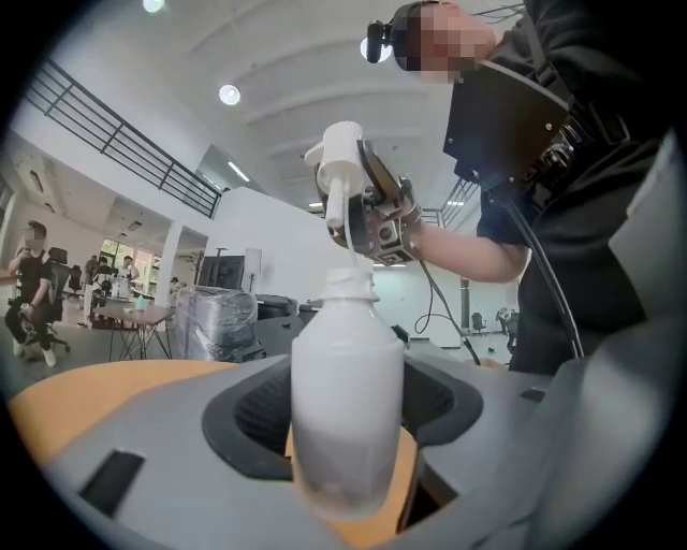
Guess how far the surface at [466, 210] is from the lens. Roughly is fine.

299 cm.

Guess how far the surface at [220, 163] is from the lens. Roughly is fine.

516 cm.

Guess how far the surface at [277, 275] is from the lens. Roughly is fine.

334 cm.

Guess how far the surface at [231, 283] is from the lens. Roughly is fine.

299 cm.

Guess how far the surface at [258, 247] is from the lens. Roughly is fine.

358 cm.

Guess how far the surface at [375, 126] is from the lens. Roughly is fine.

443 cm.

